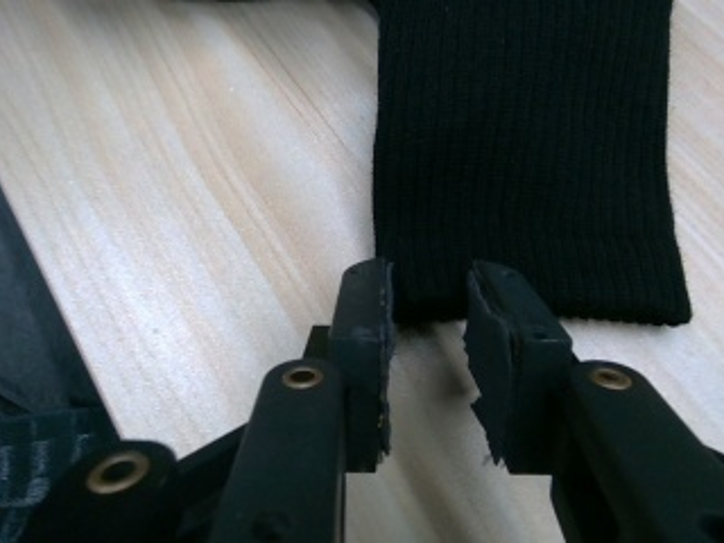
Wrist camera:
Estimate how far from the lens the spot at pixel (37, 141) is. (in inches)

about 5.3 inches

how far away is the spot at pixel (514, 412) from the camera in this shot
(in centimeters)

about 7.0 centimeters

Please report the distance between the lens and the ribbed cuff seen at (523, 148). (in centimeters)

about 12.4 centimeters

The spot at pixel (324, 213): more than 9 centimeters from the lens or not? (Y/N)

Y

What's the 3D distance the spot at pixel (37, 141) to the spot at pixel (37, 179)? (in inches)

about 0.5 inches

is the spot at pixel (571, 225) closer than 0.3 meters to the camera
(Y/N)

Y

